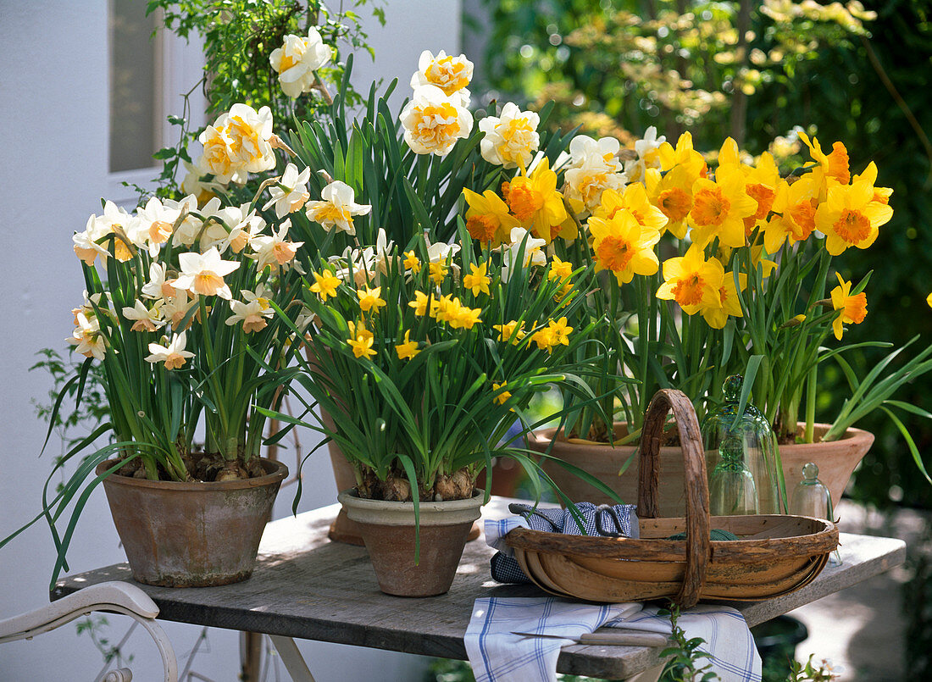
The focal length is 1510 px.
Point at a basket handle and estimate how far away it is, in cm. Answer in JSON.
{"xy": [690, 482], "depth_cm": 144.8}
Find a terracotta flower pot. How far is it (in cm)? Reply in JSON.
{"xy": [673, 469], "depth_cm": 176.8}
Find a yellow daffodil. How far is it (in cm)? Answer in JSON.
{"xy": [537, 202], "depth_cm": 168.8}
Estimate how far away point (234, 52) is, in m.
1.91
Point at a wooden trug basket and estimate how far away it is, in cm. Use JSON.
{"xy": [688, 559], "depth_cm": 144.6}
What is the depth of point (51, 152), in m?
2.15
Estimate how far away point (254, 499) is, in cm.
162.0
